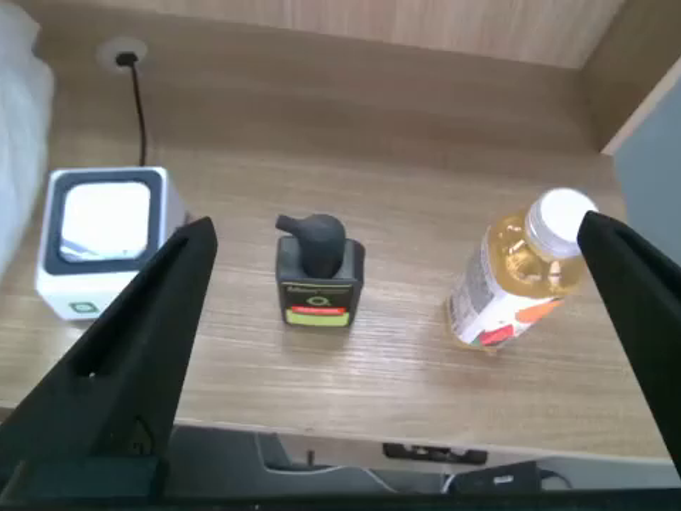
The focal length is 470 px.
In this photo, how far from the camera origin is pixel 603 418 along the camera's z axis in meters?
0.397

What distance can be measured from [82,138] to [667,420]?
20.93 inches

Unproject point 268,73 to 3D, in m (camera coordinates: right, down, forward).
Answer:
(-0.083, -0.214, 0.542)

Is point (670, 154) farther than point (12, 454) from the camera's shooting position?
Yes

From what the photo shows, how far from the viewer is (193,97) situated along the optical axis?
20.37 inches

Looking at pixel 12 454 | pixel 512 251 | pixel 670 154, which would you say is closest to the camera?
pixel 12 454

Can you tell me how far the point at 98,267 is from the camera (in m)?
0.365

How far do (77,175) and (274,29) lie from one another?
31.1 centimetres

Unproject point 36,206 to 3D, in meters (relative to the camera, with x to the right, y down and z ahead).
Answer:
(-0.285, -0.046, 0.443)

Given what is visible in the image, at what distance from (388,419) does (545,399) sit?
14.3 centimetres

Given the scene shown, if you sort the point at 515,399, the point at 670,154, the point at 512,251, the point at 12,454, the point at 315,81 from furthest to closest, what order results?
1. the point at 670,154
2. the point at 315,81
3. the point at 515,399
4. the point at 512,251
5. the point at 12,454

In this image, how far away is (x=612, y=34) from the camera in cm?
52.6

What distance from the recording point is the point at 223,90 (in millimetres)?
526

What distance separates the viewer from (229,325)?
1.340 ft

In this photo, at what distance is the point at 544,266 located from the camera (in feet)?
0.971

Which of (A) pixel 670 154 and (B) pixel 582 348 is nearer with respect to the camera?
(B) pixel 582 348

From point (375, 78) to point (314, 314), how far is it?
1.034 ft

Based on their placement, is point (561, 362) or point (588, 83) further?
point (588, 83)

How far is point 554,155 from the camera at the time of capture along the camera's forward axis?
0.528 metres

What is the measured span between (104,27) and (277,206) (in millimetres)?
319

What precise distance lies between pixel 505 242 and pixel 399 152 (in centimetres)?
22.9

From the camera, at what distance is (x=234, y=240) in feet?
1.460

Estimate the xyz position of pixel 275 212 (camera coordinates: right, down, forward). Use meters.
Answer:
(-0.063, -0.044, 0.462)
